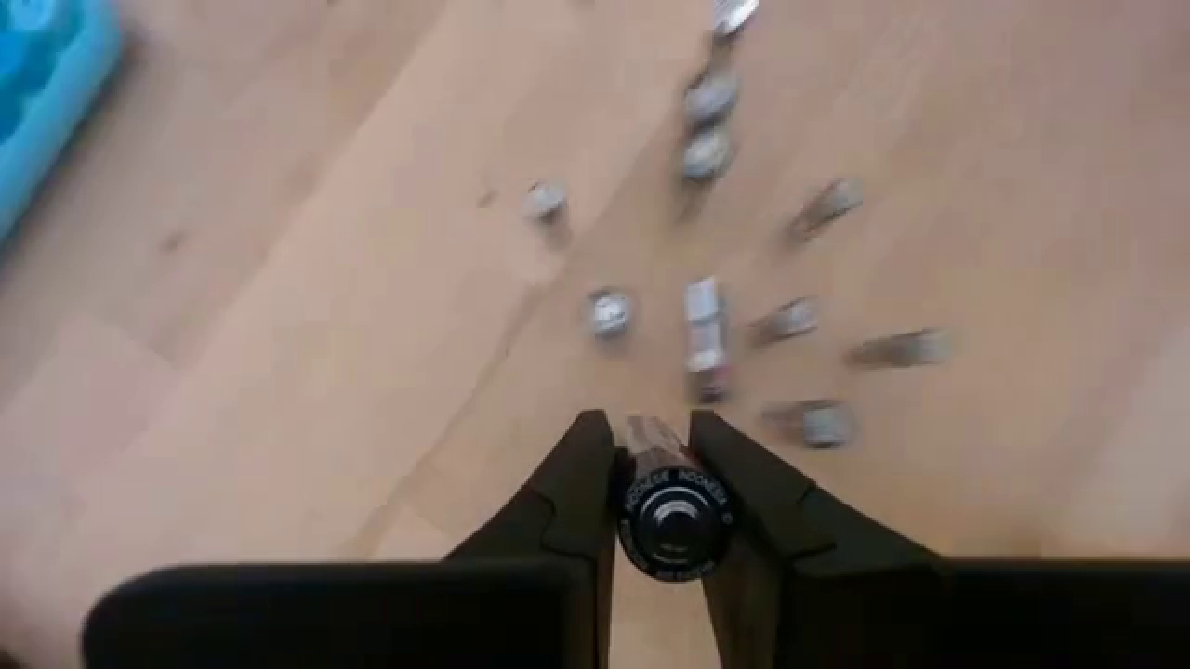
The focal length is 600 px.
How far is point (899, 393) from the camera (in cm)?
21.2
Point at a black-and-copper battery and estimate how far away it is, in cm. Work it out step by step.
Position in the image: (675, 510)
Edges: (621, 496), (732, 504)
Apparent size = √((732 - 621)² + (504 - 496)²) = 111 px
Real size ≈ 1.4 cm
Distance = focal length · real size / apparent size = 600 · 1.4 / 111 = 7.6 cm
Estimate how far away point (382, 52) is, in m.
0.223
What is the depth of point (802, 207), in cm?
21.9
